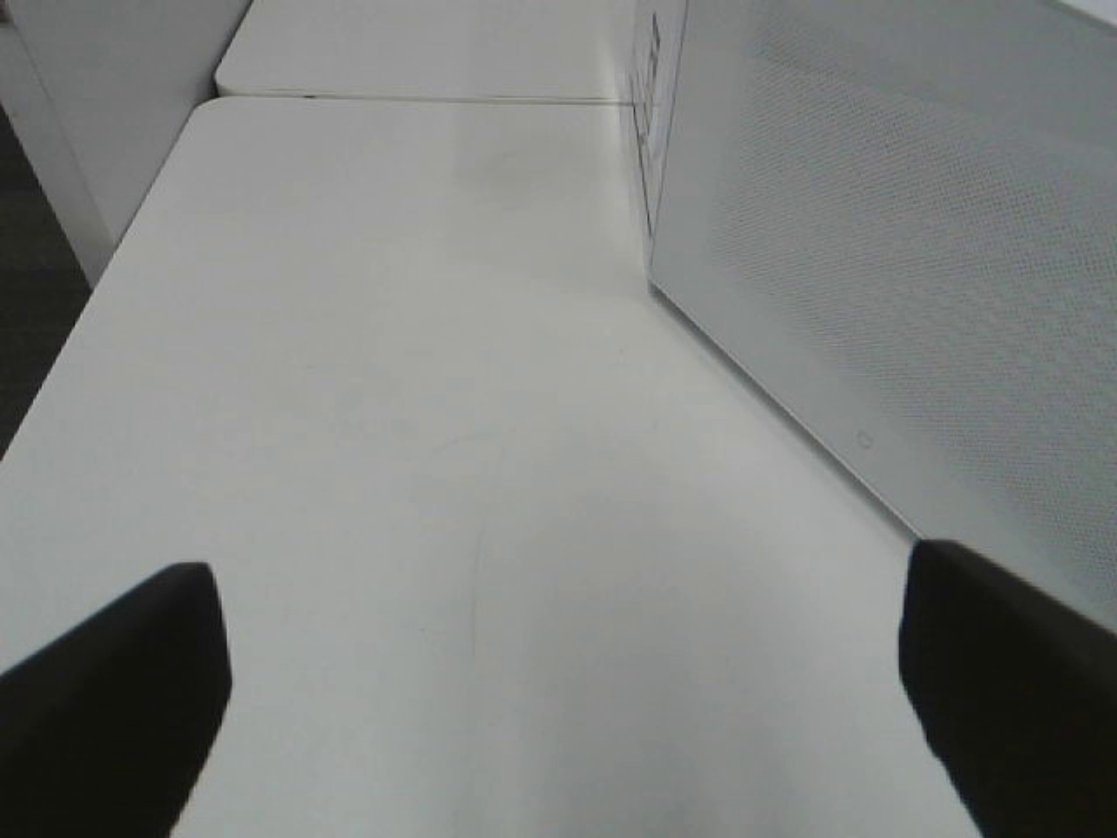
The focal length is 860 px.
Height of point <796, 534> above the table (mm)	0
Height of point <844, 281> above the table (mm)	102
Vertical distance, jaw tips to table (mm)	247
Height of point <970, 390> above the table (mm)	96
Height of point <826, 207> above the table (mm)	130
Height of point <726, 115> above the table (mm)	138
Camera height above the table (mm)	358
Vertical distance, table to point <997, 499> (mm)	57
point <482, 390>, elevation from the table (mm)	0
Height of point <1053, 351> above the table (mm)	135
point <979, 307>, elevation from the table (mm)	132
